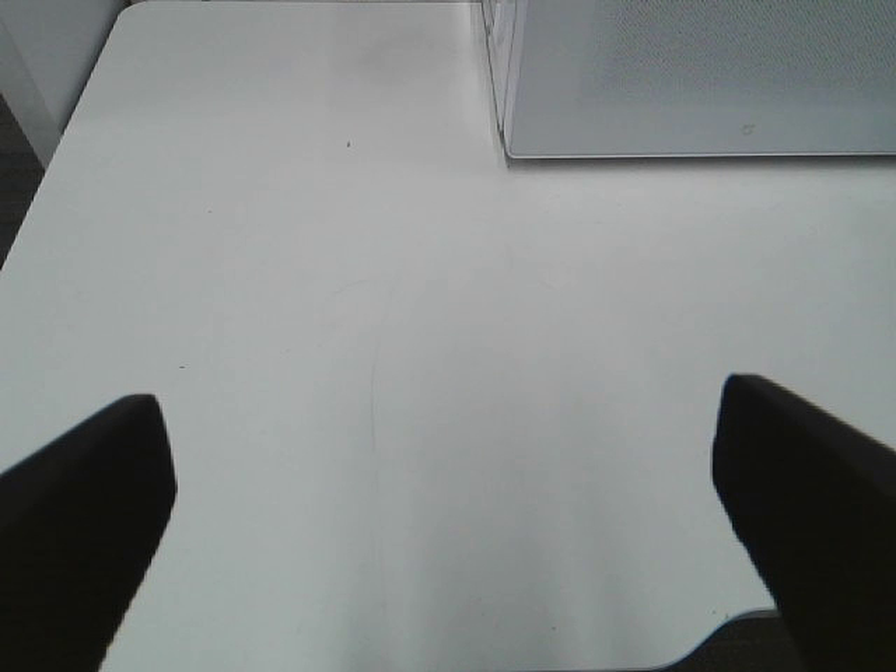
Prompt: To center the microwave @ column 595, row 77 on the gripper's axis, what sideways and vertical motion is required?
Response: 110mm to the right, then 49mm up

Prompt: What forward distance along the gripper's axis separates the fingertips from the microwave @ column 595, row 77?
Response: 404mm

